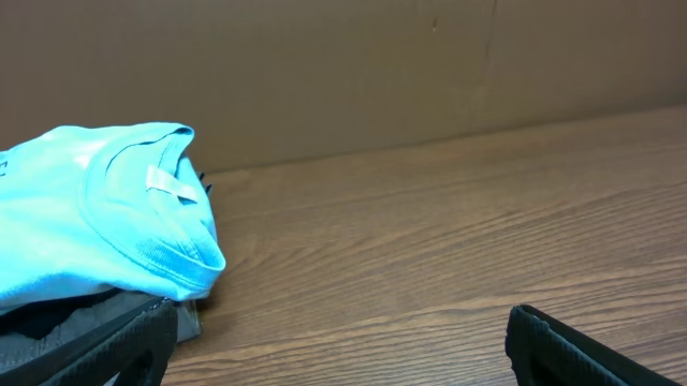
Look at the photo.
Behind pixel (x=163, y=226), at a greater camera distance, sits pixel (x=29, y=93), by 22.6 centimeters.
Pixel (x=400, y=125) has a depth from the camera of 62.2 centimeters.
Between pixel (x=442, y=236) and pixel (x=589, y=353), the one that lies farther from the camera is pixel (x=442, y=236).
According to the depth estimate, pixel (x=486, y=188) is 48.7 centimeters from the camera.
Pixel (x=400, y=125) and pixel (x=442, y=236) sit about 28.0 centimeters from each other.
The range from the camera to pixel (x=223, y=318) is 31.9 centimeters.
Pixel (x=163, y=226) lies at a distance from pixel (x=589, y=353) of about 27.9 centimeters.
